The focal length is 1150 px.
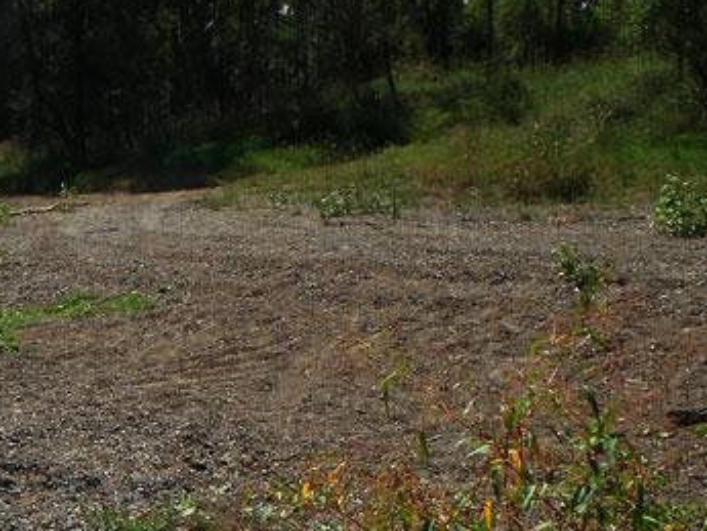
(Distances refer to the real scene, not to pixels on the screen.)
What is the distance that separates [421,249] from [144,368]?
3.36 m

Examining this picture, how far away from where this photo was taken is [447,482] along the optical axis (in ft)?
13.8

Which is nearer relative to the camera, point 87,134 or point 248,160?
point 248,160

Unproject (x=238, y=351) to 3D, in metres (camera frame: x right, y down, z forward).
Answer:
(-0.66, 0.49, 6.57)

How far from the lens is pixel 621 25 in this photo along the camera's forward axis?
53.6ft

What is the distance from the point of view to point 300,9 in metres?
30.2

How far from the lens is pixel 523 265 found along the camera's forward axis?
8057 millimetres

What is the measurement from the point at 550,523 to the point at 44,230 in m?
10.2

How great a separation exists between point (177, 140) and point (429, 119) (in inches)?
220

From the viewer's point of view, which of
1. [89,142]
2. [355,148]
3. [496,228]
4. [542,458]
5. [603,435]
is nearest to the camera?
[603,435]

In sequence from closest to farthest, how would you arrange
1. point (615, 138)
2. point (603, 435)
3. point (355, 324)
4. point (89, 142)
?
point (603, 435), point (355, 324), point (615, 138), point (89, 142)

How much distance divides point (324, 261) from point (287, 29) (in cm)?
2335

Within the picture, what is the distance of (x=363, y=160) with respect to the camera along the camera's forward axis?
716 inches

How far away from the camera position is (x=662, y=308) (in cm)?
656

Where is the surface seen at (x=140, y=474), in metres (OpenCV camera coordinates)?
(-0.84, 0.82, 4.54)

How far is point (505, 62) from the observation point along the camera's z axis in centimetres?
2720

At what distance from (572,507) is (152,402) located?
2.81m

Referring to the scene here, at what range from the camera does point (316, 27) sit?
2986 cm

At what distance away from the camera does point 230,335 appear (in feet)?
22.8

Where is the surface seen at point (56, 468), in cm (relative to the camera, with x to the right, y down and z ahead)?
(-121, 83, 463)

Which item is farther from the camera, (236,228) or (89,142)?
(89,142)

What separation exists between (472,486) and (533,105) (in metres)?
17.1

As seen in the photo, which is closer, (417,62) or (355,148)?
(355,148)
